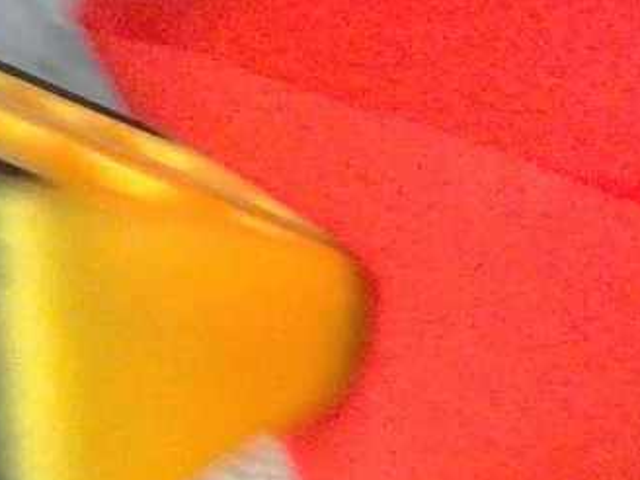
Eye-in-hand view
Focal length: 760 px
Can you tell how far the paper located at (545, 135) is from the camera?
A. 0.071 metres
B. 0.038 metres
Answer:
A
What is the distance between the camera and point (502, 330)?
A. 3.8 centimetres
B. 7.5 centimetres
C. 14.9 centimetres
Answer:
B
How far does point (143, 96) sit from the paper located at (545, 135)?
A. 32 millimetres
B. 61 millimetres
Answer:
B
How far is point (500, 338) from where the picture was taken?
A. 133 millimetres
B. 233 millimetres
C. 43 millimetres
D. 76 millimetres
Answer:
D
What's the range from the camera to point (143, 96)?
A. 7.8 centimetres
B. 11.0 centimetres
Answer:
B
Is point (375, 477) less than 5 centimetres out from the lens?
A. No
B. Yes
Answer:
A
